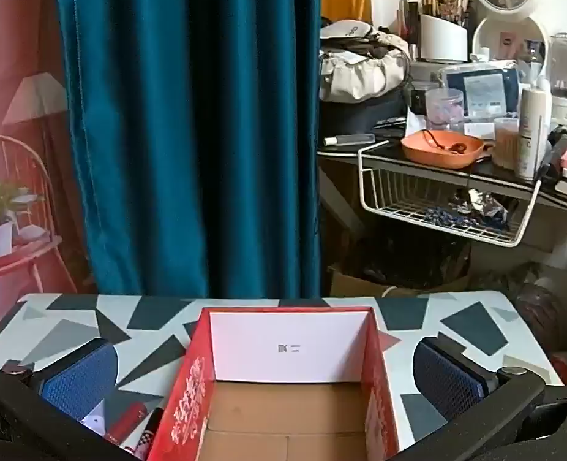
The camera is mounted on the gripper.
The point at 11,162 lies at roughly 1.056 m from the camera.
The depth of the point at 196,201 is 0.799 m.
Comparing how far the point at 323,75 and the point at 221,143 are from the camera, the farther is the point at 323,75.
Along the camera's viewing axis, the point at 128,292 is 0.886 m out.
Looking through the camera, the point at 146,136 is about 0.707 m away.
The distance separating the point at 221,143 and the point at 11,162 is roughly 0.684 m.
The real-world distance between the point at 201,221 and the point at 146,136 is approximately 0.195 m.
